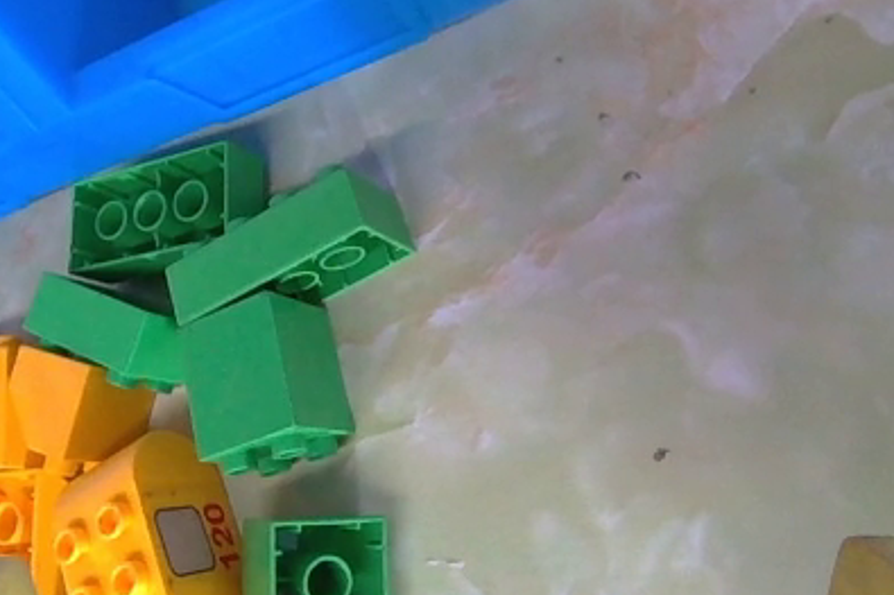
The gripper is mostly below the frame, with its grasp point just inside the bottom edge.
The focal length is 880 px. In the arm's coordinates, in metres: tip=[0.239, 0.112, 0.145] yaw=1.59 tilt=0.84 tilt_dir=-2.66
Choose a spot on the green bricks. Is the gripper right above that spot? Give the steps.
Green bricks: pixel (263, 367)
Spot straight below the gripper: (687, 541)
Gap right in the image: about -0.097 m
Gap up in the image: about 0.046 m
Image right, in the arm's axes = (cos(yaw), sin(yaw)) = (cos(1.59), sin(1.59)) = (-0.019, 1.000)
Image up, in the arm's axes = (-sin(yaw), cos(yaw)) = (-1.000, -0.019)
Move = gap right * image right + gap up * image up = -0.097 * (-0.019, 1.000) + 0.046 * (-1.000, -0.019) = (-0.044, -0.098) m
New position = tip + move = (0.239, 0.112) + (-0.044, -0.098) = (0.195, 0.014) m
Length of the move = sqrt((-0.044)^2 + (-0.098)^2) = 0.107 m
Lined up (within 0.02 m)? 0.107 >= 0.02, so no
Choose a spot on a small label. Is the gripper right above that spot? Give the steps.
Small label: pixel (184, 541)
Spot straight below the gripper: (687, 541)
Gap right in the image: about -0.126 m
Gap up in the image: about 0.002 m
Image right, in the arm's axes = (cos(yaw), sin(yaw)) = (cos(1.59), sin(1.59)) = (-0.019, 1.000)
Image up, in the arm's axes = (-sin(yaw), cos(yaw)) = (-1.000, -0.019)
Move = gap right * image right + gap up * image up = -0.126 * (-0.019, 1.000) + 0.002 * (-1.000, -0.019) = (0.000, -0.126) m
New position = tip + move = (0.239, 0.112) + (0.000, -0.126) = (0.239, -0.014) m
Length of the move = sqrt(0.000^2 + (-0.126)^2) = 0.126 m
Lined up (within 0.02 m)? 0.126 >= 0.02, so no
